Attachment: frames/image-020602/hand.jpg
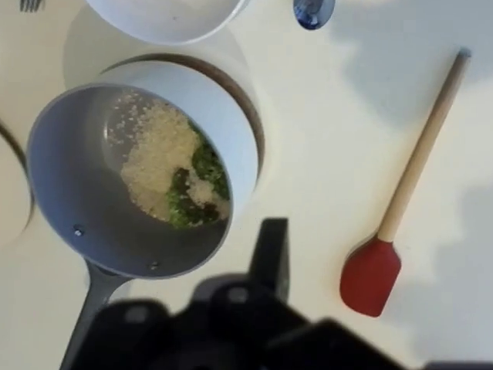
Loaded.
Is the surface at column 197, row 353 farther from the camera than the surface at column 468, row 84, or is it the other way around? The surface at column 468, row 84
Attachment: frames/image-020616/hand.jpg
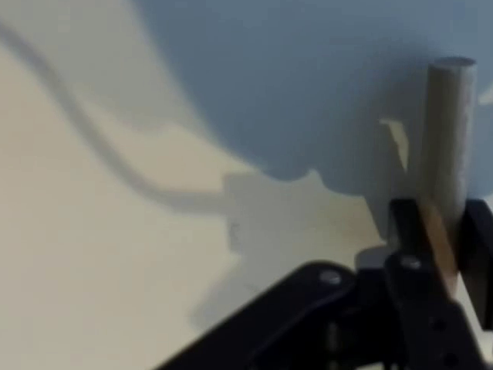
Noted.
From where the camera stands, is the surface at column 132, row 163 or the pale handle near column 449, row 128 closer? The pale handle near column 449, row 128
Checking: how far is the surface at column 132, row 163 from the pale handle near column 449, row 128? 9.1 cm
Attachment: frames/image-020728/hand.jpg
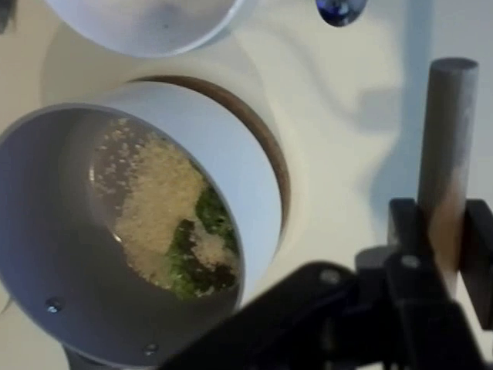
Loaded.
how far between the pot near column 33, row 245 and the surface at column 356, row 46 29.0 cm
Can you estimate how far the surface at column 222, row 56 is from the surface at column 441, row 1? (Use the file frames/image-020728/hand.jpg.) 17.1 cm
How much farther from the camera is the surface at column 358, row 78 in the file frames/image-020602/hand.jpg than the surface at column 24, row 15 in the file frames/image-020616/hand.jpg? 39.2 cm
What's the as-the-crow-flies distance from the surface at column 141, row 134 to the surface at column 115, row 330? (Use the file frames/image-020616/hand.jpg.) 7.3 cm
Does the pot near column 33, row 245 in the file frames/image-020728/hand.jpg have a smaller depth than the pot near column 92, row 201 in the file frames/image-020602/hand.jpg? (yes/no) Yes
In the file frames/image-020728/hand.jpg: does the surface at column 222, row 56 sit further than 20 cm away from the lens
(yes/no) Yes
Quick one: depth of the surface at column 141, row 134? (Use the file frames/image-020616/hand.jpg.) 16.9 cm
